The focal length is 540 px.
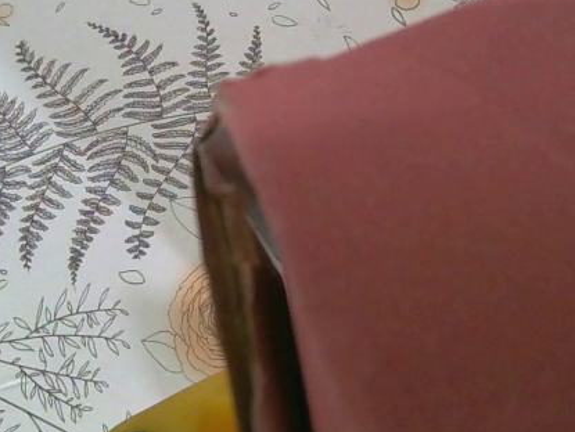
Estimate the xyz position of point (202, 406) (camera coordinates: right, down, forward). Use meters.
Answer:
(-0.012, 0.026, 0.078)

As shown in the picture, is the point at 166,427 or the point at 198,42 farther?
the point at 198,42

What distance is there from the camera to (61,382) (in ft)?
0.578

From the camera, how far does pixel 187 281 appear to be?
17.8cm

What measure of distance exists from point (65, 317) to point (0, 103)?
0.295ft

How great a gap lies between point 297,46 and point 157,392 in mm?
126

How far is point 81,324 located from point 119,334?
14 millimetres

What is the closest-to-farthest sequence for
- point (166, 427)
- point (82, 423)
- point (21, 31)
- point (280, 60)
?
point (166, 427) → point (82, 423) → point (280, 60) → point (21, 31)

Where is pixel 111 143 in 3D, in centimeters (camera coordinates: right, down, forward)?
(-6.3, -2.7, 19.7)

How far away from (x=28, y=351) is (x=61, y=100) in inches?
3.56

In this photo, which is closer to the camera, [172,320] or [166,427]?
[166,427]

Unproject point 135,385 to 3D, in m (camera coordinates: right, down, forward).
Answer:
(-0.047, 0.052, 0.172)

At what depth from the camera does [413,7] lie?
192 mm

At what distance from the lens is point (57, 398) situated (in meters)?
0.175

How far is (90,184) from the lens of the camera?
19.3 centimetres

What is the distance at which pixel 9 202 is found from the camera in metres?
0.197

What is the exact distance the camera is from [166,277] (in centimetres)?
18.0

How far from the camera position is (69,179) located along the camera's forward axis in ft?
0.640

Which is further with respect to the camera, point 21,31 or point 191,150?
point 21,31

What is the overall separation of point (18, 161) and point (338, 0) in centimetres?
13.3

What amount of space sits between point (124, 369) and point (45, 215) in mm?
62

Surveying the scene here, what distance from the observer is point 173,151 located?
0.628ft

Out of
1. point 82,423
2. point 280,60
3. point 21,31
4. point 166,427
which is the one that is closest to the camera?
point 166,427
